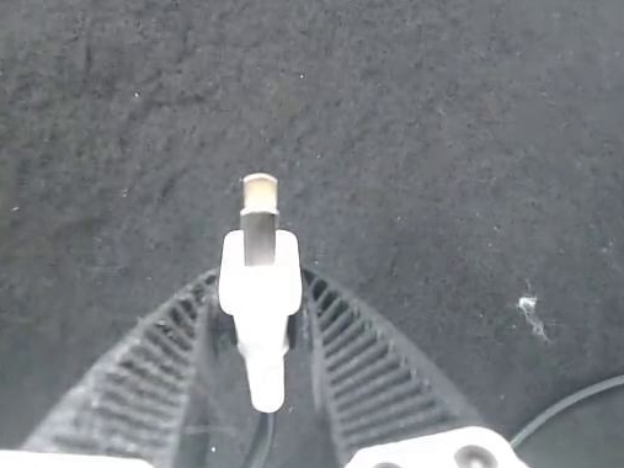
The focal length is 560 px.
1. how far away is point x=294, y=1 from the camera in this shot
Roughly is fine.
20 cm
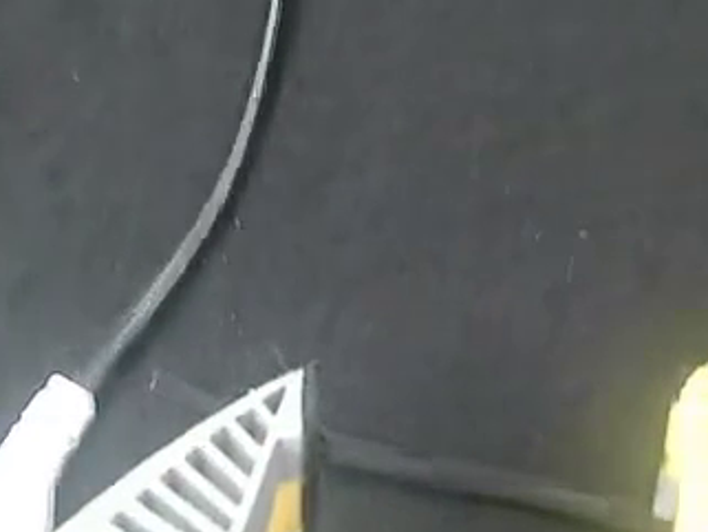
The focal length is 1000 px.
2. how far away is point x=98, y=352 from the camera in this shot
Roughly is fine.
20 cm
